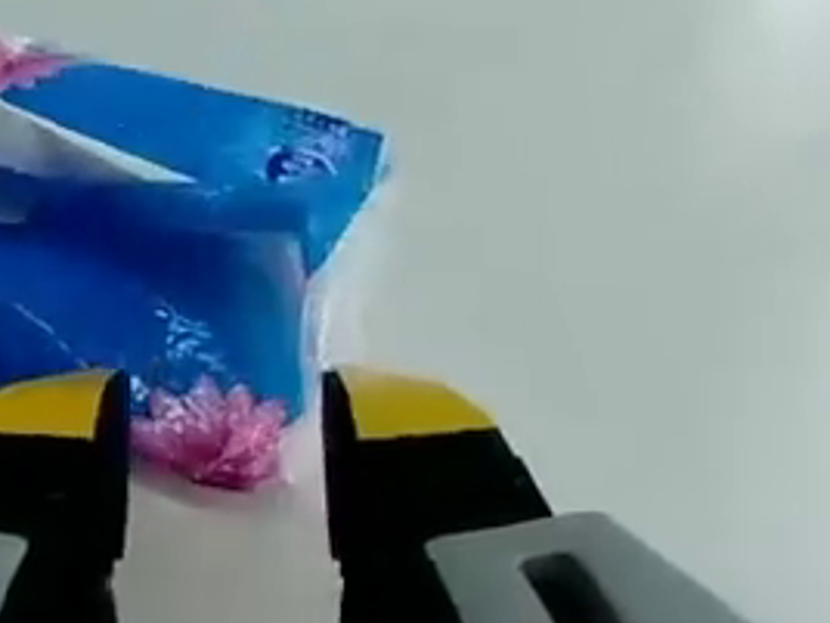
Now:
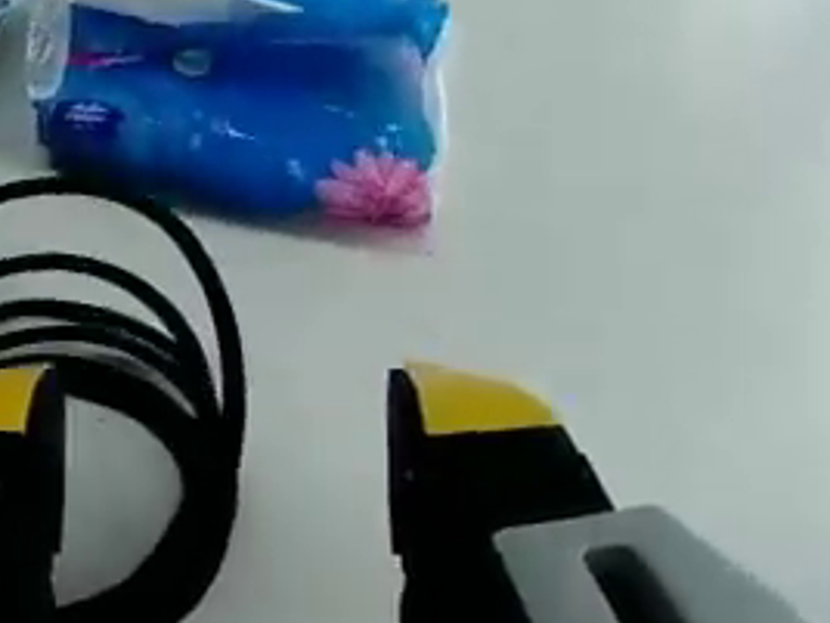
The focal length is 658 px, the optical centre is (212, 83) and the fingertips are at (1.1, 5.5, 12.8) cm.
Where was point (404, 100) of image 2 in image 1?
[285, 315]
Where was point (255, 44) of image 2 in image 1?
[91, 204]
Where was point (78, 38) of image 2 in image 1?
out of view
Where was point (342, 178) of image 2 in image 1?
[164, 420]
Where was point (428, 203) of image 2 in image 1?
[281, 456]
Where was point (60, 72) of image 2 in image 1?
out of view
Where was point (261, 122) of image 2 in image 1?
[71, 311]
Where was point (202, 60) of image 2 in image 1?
[18, 207]
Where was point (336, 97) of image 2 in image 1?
[184, 298]
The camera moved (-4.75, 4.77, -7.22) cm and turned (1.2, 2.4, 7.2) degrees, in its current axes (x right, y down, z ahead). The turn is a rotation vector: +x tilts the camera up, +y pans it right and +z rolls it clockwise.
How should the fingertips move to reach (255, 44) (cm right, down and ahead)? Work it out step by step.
Same point in image 1: (91, 204)
Lens distortion: small
With the camera's turn undone = (91, 204) rotated by (-1.2, -2.4, -7.2) degrees = (79, 235)
Disparity in y = 235 - 44 = 191 px
Pixels from centre = 235 - 83 = 152 px
Depth = (focal length × move down - pixels from centre × move ahead) / disparity = (658 × 4.77 - 152 × (-7.22)) / 191 = (3138.66 - (-1097.44)) / 191 = 4236.1 / 191 = 22.2 cm
Right of the camera = (x - centre x) × depth / focal length = (255 - 212) × 22.2 / 658 = 1.5 cm
Down from the camera = (y - centre y) × depth / focal length = (44 - 83) × 22.2 / 658 = -1.3 cm
Offset = (right, down, depth) - fingertips = (1.5, -1.3, 22.2) - (1.1, 5.5, 12.8) = (0.4, -6.8, 9.4) cm
Between the fingers? no
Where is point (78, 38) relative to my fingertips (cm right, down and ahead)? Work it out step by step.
Same point in image 1: out of view, so can't triangulate
Depth ≈ 23.3 cm
Right of the camera = (x - centre x) × depth / focal length = (78 - 212) × 23.3 / 658 = -4.7 cm
Down from the camera = (y - centre y) × depth / focal length = (38 - 83) × 23.3 / 658 = -1.6 cm
Offset = (right, down, depth) - fingertips = (-4.7, -1.6, 23.3) - (1.1, 5.5, 12.8) = (-5.8, -7.1, 10.5) cm
Between the fingers? no
